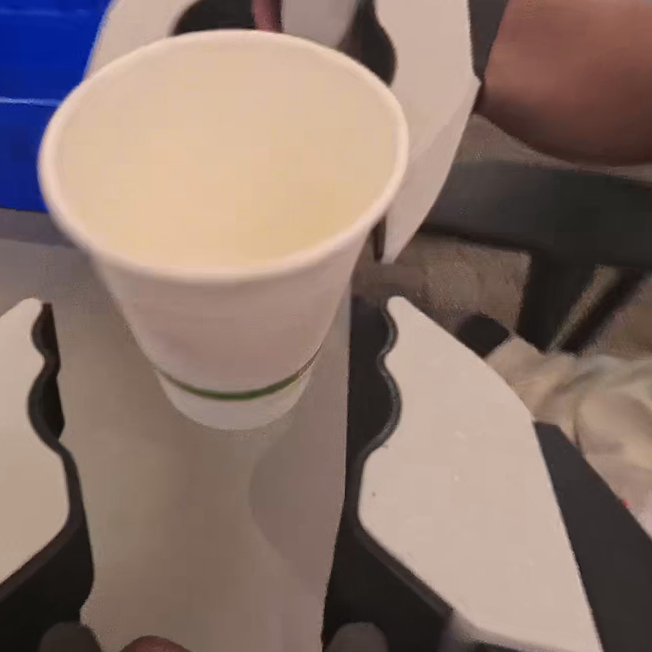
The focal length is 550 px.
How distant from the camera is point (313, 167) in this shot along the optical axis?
0.468ft

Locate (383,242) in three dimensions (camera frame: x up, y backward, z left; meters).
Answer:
(0.022, -0.151, -0.013)

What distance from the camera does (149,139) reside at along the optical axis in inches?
5.35

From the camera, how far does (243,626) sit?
0.802ft

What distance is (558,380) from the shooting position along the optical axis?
18.11 inches

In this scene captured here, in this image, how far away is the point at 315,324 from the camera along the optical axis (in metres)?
0.135

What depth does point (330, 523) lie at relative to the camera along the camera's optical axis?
10.93 inches

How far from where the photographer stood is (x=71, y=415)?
11.50 inches

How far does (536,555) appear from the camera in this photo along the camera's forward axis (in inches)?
2.89

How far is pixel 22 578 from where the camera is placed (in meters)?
0.058
